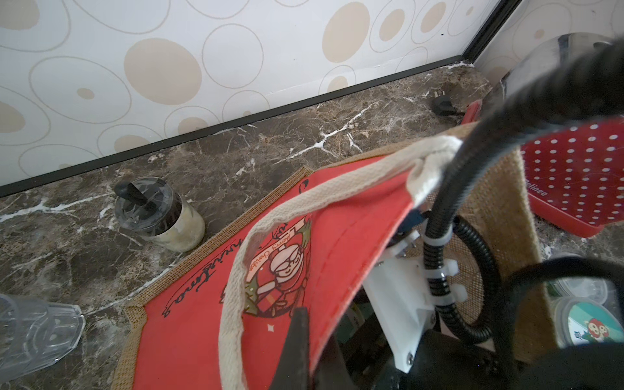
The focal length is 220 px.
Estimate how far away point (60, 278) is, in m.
0.307
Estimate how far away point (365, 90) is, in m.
0.511
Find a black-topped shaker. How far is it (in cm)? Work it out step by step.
Pixel: (158, 215)
Opposite edges: (143, 239), (172, 189)
Size in the image = √((172 - 143)² + (239 - 189)²) = 58 px
Real size ≈ 6.3 cm
Depth = focal length · real size / size in the image = 220 · 6.3 / 58 = 23.9 cm
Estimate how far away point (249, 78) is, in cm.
41.8
